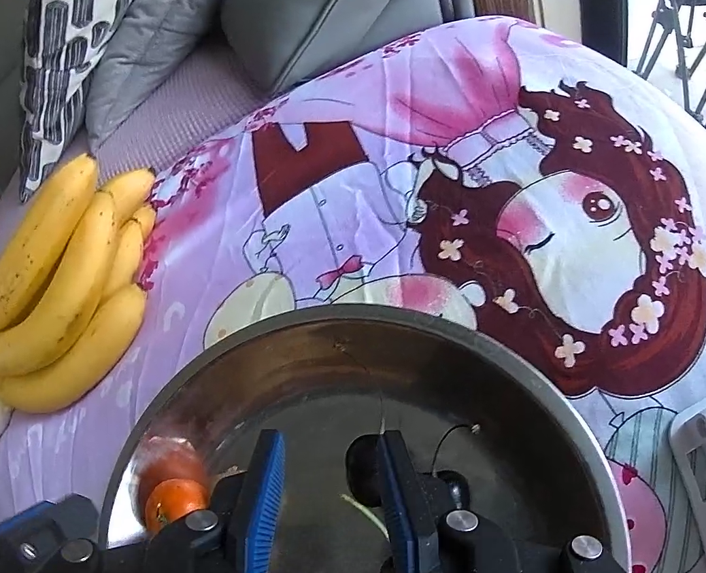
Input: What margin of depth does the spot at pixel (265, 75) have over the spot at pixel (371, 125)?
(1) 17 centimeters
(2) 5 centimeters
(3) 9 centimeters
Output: (3)
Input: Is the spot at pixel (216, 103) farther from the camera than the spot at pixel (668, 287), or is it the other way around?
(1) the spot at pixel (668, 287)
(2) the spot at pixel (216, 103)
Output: (2)
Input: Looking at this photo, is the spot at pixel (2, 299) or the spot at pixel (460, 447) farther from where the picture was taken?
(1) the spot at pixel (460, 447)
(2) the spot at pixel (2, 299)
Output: (2)
